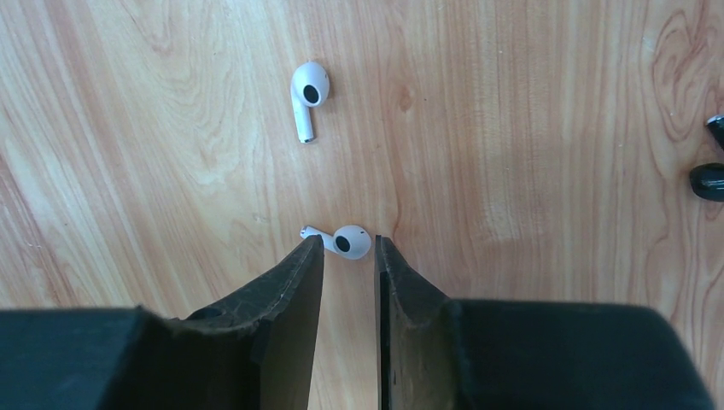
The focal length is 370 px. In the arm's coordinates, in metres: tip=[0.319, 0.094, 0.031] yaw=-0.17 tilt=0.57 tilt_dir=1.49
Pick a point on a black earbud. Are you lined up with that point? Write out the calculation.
Black earbud: pixel (702, 178)
Going straight down, the gripper lands at: (347, 232)
Error right in the image ~ 0.136 m
Error up in the image ~ 0.027 m
Image right, in the arm's axes = (cos(yaw), sin(yaw)) = (cos(-0.17), sin(-0.17)) = (0.986, -0.169)
Image up, in the arm's axes = (-sin(yaw), cos(yaw)) = (0.169, 0.986)
Move = error right * image right + error up * image up = 0.136 * (0.986, -0.169) + 0.027 * (0.169, 0.986) = (0.139, 0.004) m
New position = tip + move = (0.319, 0.094) + (0.139, 0.004) = (0.458, 0.098) m
Distance to move = sqrt(0.139**2 + 0.004**2) = 0.139 m
Lined up (within 0.02 m)? 0.139 >= 0.02, so no
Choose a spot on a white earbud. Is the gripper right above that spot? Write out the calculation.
White earbud: pixel (310, 80)
Going straight down, the gripper lands at: (347, 232)
Error right in the image ~ -0.011 m
Error up in the image ~ 0.065 m
Image right, in the arm's axes = (cos(yaw), sin(yaw)) = (cos(-0.17), sin(-0.17)) = (0.986, -0.169)
Image up, in the arm's axes = (-sin(yaw), cos(yaw)) = (0.169, 0.986)
Move = error right * image right + error up * image up = -0.011 * (0.986, -0.169) + 0.065 * (0.169, 0.986) = (0.000, 0.066) m
New position = tip + move = (0.319, 0.094) + (0.000, 0.066) = (0.319, 0.160) m
Distance to move = sqrt(0.000**2 + 0.066**2) = 0.066 m
Lined up (within 0.02 m)? 0.066 >= 0.02, so no
